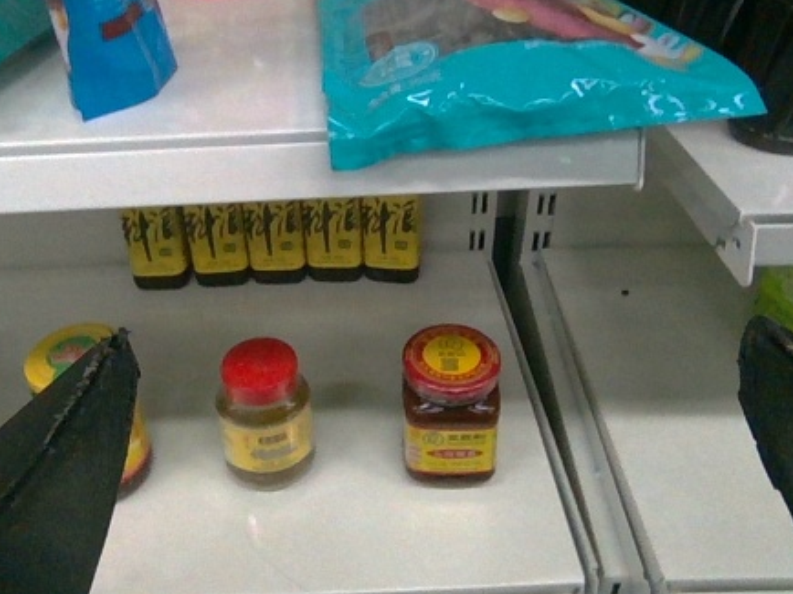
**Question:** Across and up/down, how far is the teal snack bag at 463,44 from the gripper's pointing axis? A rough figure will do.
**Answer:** right 42 millimeters, down 52 millimeters

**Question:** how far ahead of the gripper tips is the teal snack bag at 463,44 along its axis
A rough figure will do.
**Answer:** around 287 millimeters

